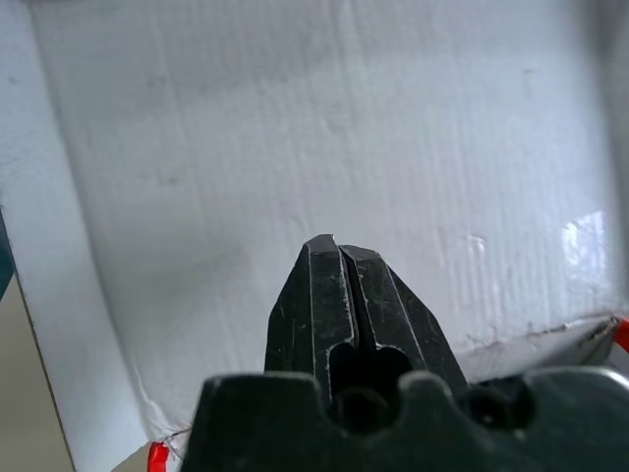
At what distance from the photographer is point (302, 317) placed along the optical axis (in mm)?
67

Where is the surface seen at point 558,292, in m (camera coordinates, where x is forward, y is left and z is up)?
(0.178, -0.115, -0.027)

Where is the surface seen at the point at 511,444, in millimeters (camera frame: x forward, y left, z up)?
(44, -23, -24)

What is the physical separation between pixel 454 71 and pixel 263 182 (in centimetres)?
9.4

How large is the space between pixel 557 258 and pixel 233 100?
16.0 cm

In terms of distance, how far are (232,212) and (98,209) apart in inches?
2.13

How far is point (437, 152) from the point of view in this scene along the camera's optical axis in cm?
16.9

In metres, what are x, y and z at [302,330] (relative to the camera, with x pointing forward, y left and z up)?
(0.064, 0.001, -0.016)

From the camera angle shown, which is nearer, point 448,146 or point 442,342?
point 442,342

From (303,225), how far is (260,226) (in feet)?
0.056

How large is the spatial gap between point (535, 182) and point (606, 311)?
0.229 feet

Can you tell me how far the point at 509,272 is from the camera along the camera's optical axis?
17.5cm

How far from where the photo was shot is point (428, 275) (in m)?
0.169

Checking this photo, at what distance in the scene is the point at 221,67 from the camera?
16.0 cm

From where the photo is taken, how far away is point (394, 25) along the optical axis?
159mm

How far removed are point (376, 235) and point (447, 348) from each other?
0.100 meters

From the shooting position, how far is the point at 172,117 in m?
0.159

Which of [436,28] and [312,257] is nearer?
[312,257]

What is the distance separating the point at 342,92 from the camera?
6.37 inches

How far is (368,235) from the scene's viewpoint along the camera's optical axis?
160mm

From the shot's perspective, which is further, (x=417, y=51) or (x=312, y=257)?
(x=417, y=51)
